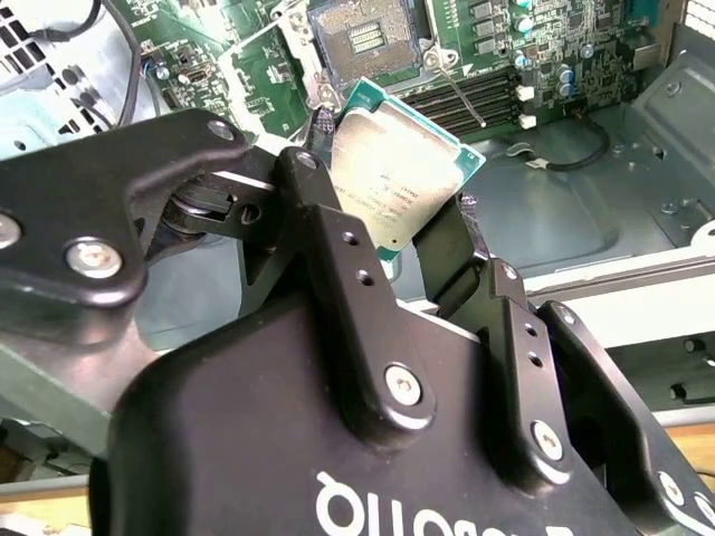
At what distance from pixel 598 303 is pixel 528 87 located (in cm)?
14.4

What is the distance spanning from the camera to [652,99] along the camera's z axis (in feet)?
0.77

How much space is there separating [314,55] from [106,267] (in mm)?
251

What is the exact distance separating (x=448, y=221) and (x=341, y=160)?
0.04 meters

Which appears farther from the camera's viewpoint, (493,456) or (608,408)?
(608,408)

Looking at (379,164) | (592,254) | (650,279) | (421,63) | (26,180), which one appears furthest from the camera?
(421,63)

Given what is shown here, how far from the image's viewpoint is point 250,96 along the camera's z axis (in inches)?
11.79

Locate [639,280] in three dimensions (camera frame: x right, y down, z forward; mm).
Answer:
(130, 7, 201)

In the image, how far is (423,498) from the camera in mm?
64

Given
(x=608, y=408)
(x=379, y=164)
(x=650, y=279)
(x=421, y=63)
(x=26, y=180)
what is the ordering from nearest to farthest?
1. (x=26, y=180)
2. (x=608, y=408)
3. (x=379, y=164)
4. (x=650, y=279)
5. (x=421, y=63)

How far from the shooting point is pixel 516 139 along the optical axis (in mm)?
306

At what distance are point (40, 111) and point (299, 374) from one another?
238 millimetres

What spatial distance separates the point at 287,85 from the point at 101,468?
0.28m

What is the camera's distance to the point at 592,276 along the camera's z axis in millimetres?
202

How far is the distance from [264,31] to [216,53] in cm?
3.5

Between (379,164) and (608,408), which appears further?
(379,164)

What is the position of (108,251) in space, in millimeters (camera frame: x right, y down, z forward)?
(-36, -2, 64)

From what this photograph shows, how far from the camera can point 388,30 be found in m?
0.27

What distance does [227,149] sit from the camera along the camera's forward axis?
0.10m

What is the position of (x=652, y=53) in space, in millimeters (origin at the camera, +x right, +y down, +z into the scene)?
(171, -122, 251)

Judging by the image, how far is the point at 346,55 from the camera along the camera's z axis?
0.905 feet

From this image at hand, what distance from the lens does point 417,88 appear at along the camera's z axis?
292 mm

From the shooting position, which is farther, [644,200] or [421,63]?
[421,63]
